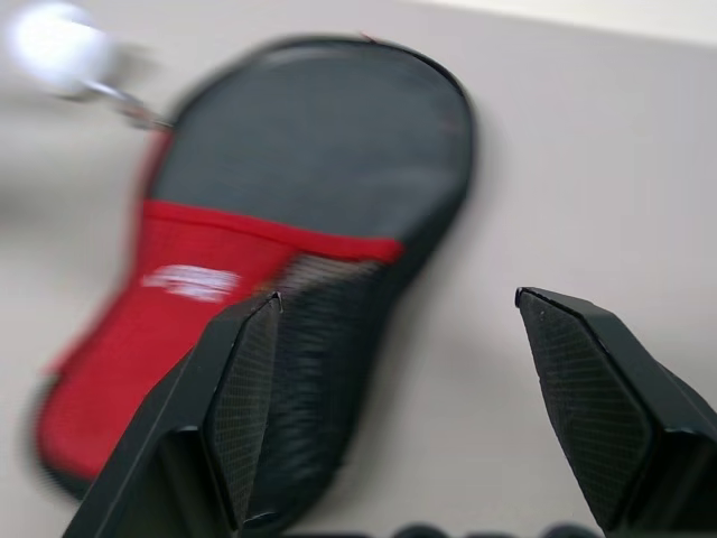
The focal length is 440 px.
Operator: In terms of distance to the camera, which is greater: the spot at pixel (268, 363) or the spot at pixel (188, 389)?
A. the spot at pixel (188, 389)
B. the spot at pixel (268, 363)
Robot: B
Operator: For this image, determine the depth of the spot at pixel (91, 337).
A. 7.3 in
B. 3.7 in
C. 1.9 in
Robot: A
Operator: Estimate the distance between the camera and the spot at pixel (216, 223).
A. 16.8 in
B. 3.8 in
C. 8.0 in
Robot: C
